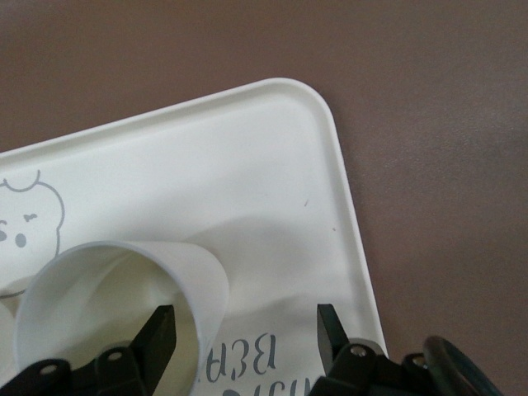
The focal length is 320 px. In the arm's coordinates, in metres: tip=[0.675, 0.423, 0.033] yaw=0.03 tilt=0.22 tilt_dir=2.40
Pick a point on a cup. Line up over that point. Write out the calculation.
Cup: pixel (87, 304)
Where the gripper would land: (256, 298)
Offset right in the picture ≈ -0.073 m
Offset up in the picture ≈ 0.009 m
Picture right, in the arm's axes = (cos(yaw), sin(yaw)) = (cos(0.03), sin(0.03)) = (1.000, 0.030)
Picture up, in the arm's axes = (-sin(yaw), cos(yaw)) = (-0.030, 1.000)
Move = offset right * picture right + offset up * picture up = -0.073 * (1.000, 0.030) + 0.009 * (-0.030, 1.000) = (-0.073, 0.007) m
Goal = tip + move = (0.675, 0.423) + (-0.073, 0.007) = (0.602, 0.430) m
Distance to move = sqrt((-0.073)^2 + 0.007^2) = 0.073 m
Lined up before the move (within 0.02 m)? 0.073 >= 0.02, so no
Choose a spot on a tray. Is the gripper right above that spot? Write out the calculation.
Tray: pixel (233, 172)
Where the gripper would land: (256, 298)
Offset right in the picture ≈ -0.013 m
Offset up in the picture ≈ 0.077 m
Picture right, in the arm's axes = (cos(yaw), sin(yaw)) = (cos(0.03), sin(0.03)) = (1.000, 0.030)
Picture up, in the arm's axes = (-sin(yaw), cos(yaw)) = (-0.030, 1.000)
Move = offset right * picture right + offset up * picture up = -0.013 * (1.000, 0.030) + 0.077 * (-0.030, 1.000) = (-0.015, 0.077) m
Goal = tip + move = (0.675, 0.423) + (-0.015, 0.077) = (0.660, 0.500) m
Distance to move = sqrt((-0.015)^2 + 0.077^2) = 0.078 m
Lined up (within 0.02 m)? 0.078 >= 0.02, so no
